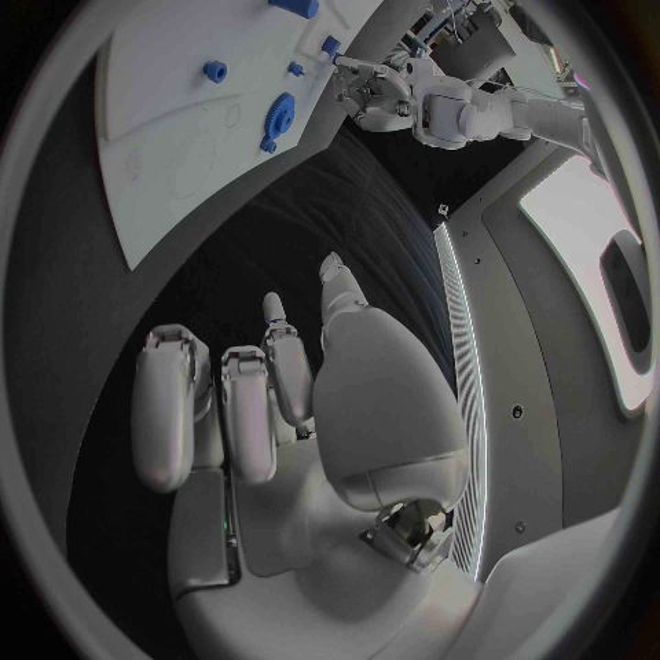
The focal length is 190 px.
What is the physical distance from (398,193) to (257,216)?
89.14 inches

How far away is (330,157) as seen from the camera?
1.258 metres

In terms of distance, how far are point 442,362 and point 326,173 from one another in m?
1.392

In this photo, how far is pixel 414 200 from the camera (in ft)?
8.564

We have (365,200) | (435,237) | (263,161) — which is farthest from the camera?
(435,237)

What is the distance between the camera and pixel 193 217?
194 mm

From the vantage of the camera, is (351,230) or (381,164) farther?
(381,164)

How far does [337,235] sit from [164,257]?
84.9 centimetres

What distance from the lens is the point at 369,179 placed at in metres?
1.598

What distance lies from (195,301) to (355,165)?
1771mm

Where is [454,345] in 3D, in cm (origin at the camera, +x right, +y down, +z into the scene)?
(125.0, 12.2, 153.4)

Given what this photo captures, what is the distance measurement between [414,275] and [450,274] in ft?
3.578

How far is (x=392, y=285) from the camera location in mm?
1105

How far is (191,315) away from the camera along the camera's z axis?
0.408 metres

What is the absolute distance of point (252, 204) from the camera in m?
0.646

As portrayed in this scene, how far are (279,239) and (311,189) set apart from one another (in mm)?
448

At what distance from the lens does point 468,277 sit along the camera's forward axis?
69.78 inches

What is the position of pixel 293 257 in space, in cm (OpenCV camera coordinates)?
(-12.2, -22.4, 69.0)

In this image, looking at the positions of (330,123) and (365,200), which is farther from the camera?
(365,200)

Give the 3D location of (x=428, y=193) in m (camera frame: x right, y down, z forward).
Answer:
(1.723, -1.834, 2.495)

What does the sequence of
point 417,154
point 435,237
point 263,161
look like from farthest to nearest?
point 435,237, point 417,154, point 263,161

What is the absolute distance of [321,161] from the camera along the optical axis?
1.130 m
